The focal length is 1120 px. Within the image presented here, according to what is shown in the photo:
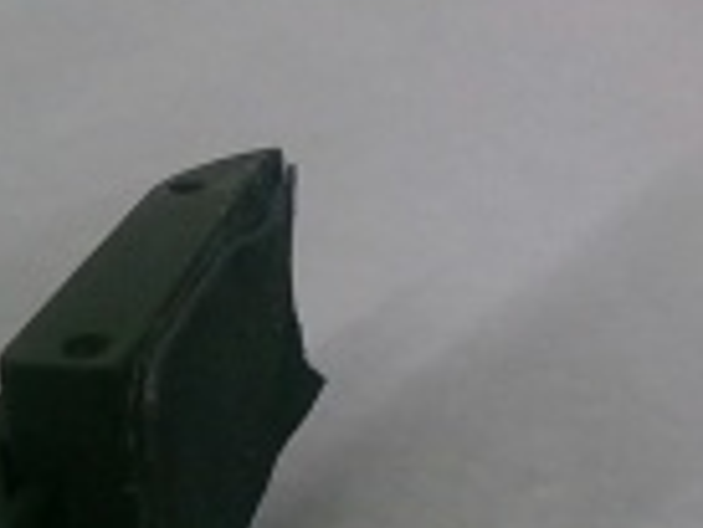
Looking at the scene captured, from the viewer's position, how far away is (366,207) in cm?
13.6

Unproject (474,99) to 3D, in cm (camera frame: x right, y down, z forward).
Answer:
(1.6, -2.1, 14.4)

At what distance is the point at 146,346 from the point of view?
0.232ft

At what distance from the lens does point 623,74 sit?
148 millimetres

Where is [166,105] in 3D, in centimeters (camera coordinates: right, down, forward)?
(-2.2, -2.0, 14.0)

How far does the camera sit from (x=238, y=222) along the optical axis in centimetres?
8.9

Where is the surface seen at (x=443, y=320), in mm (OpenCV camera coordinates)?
(11, 7, 131)

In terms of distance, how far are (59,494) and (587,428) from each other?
0.071 m

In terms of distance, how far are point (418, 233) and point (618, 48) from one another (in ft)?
0.135

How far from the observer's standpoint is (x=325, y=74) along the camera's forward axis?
5.67 inches

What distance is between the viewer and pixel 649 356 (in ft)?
0.427

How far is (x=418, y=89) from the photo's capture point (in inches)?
5.67

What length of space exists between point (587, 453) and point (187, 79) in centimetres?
6.7

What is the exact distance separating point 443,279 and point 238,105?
34 mm

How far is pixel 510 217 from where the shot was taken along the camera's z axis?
0.137 metres

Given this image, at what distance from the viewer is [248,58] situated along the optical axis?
0.144 meters

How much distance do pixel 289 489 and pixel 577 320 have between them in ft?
0.127
